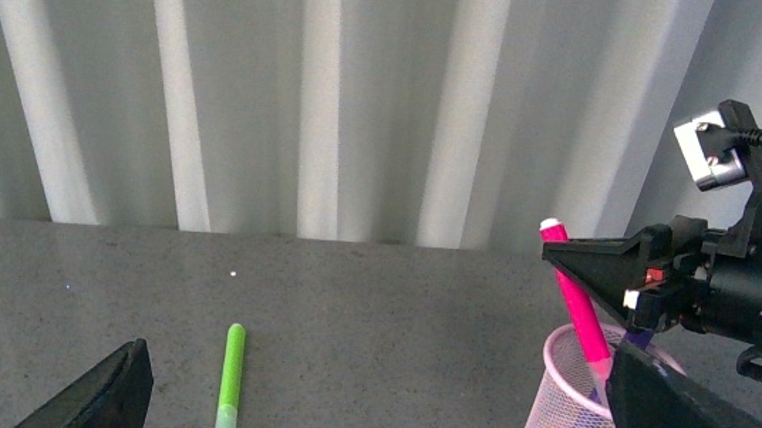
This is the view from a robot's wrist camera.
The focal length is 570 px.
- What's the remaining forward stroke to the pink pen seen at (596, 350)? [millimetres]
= 189
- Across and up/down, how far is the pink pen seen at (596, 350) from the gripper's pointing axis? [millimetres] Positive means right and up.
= +159, -159
